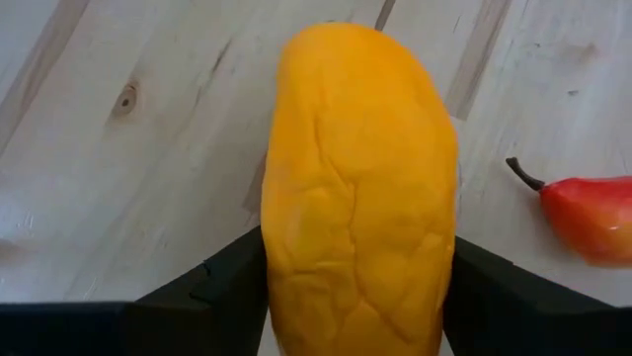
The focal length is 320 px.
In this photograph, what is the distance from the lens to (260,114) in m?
0.125

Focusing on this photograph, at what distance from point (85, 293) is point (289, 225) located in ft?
0.314

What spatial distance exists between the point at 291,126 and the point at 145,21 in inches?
3.92

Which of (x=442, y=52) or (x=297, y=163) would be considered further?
(x=442, y=52)

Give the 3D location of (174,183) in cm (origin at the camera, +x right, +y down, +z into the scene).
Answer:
(-5.5, 0.1, 12.2)

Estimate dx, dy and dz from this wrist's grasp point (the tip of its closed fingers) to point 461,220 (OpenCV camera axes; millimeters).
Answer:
(43, -5, 8)

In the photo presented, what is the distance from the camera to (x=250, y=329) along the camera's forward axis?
0.263 feet

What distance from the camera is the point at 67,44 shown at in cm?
13.2

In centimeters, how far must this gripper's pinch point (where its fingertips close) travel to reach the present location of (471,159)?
5.6

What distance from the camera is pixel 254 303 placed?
8.1cm

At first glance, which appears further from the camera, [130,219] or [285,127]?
[130,219]

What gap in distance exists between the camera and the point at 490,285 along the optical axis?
69 millimetres

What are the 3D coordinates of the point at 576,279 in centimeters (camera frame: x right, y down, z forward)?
(9.3, 3.5, 11.4)

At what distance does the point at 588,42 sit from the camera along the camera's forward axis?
0.126 meters

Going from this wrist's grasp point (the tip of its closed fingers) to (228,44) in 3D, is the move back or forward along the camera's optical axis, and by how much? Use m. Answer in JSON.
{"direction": "forward", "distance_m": 0.020}

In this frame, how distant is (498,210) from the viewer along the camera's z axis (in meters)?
0.118

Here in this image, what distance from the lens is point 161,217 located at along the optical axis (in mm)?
121

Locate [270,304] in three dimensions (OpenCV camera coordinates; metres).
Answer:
(-0.013, 0.032, 0.083)

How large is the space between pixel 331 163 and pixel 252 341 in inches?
1.96

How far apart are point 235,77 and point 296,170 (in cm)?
7.1

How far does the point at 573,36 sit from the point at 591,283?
0.095 metres

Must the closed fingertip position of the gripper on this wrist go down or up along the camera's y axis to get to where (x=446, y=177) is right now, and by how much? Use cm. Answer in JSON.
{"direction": "up", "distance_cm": 2.0}

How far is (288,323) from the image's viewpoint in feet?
0.251

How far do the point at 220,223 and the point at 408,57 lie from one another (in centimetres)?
8.5

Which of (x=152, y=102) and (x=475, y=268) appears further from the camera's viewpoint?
(x=152, y=102)
